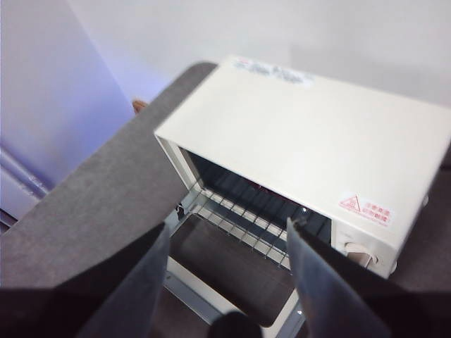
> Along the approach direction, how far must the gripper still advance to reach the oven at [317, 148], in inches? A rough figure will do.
Approximately 10 inches
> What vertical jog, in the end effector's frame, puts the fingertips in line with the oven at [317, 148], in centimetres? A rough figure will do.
Down 4 centimetres
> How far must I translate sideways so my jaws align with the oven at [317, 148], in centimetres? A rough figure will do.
Right 10 centimetres
